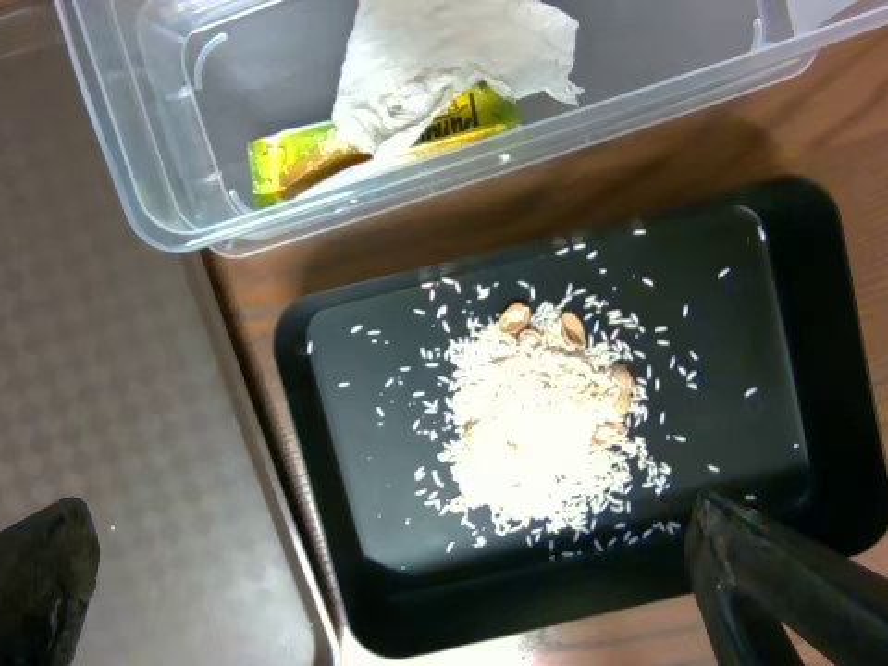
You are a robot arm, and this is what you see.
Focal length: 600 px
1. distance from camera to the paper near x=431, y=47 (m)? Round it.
Somewhere near 0.28 m.
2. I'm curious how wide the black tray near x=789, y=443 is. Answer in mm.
That'd be about 195 mm.
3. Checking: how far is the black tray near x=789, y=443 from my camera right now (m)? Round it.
The depth is 0.33 m.
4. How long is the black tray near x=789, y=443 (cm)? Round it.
It measures roughly 28 cm.
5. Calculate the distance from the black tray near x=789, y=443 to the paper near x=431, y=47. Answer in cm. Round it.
It comes to 28 cm.
